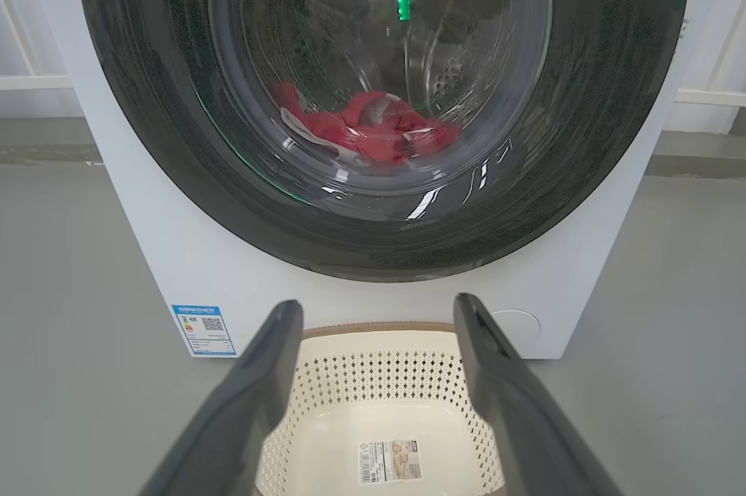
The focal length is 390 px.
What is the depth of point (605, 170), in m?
0.358
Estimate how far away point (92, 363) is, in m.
0.588
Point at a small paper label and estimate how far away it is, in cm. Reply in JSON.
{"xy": [388, 459], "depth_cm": 47.8}
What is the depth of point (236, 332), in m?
0.544
